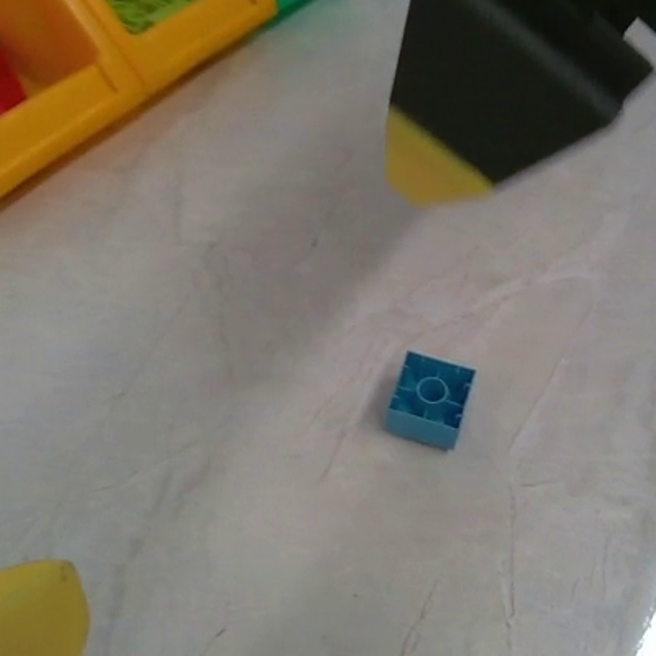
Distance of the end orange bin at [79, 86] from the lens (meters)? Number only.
0.341
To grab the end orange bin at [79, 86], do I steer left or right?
left
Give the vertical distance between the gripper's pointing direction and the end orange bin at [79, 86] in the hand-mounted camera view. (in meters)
up: 0.050
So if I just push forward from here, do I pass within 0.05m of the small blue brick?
No
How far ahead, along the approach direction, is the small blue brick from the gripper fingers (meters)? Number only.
0.178
